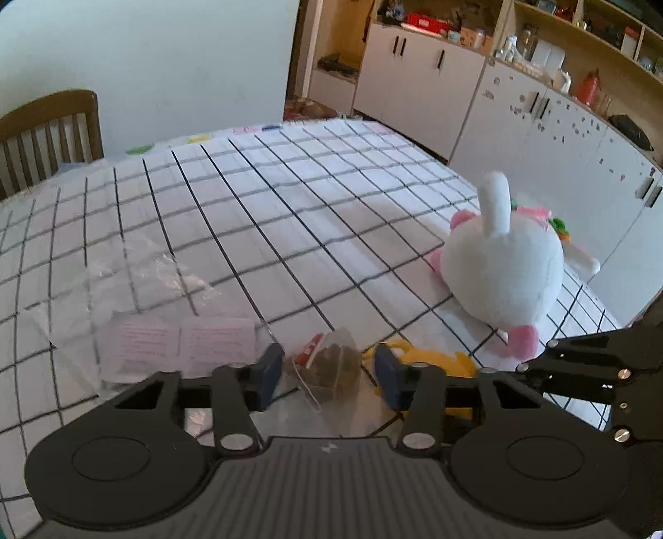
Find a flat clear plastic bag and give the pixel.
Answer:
(166,332)

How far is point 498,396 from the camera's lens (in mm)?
79

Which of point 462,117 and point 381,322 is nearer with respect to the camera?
point 381,322

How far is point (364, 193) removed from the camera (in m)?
0.326

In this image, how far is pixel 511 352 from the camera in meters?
0.207

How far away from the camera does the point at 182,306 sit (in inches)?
7.61

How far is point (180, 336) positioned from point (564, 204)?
1.977 metres

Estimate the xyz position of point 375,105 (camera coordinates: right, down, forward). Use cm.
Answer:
(36.9, -133.7, 215.5)

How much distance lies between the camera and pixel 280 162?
0.342 meters

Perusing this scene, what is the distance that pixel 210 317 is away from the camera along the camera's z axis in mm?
190

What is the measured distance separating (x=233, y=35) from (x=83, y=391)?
110.9 cm

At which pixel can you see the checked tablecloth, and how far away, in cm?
(290, 216), 27.8 cm

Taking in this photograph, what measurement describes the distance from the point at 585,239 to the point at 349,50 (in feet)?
8.020

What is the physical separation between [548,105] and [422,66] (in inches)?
35.27

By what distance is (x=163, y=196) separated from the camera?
268 millimetres

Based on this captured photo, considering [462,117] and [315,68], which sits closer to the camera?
[462,117]

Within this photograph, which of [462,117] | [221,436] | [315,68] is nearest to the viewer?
[221,436]

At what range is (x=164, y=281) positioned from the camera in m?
0.204

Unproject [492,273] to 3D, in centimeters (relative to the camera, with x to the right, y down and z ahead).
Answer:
(11.1, -0.2, 19.0)
